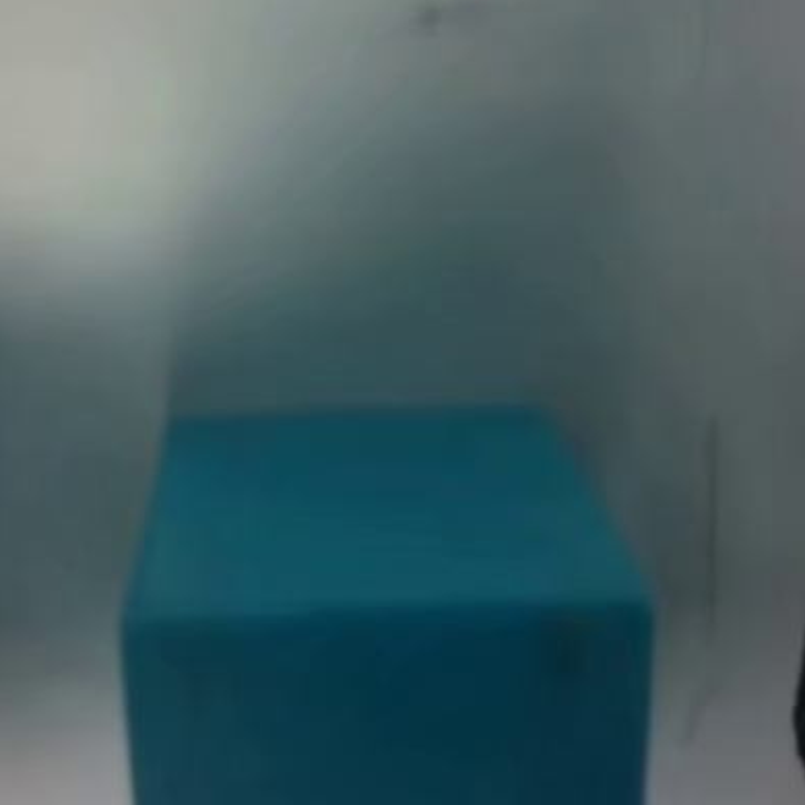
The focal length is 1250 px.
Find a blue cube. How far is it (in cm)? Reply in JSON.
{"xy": [389, 607], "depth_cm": 9.4}
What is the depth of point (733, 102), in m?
0.123
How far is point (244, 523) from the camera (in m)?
0.108
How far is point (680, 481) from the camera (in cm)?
13.2
